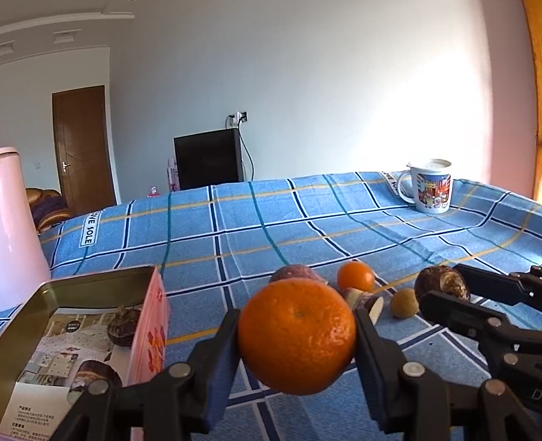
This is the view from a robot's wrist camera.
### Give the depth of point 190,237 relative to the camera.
43.8 cm

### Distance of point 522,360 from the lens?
6.8 cm

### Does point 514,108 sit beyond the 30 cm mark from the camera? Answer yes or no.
yes

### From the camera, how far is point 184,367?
7.5 cm

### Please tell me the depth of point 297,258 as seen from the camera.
35.0 cm

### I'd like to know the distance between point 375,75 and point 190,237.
119.9 cm

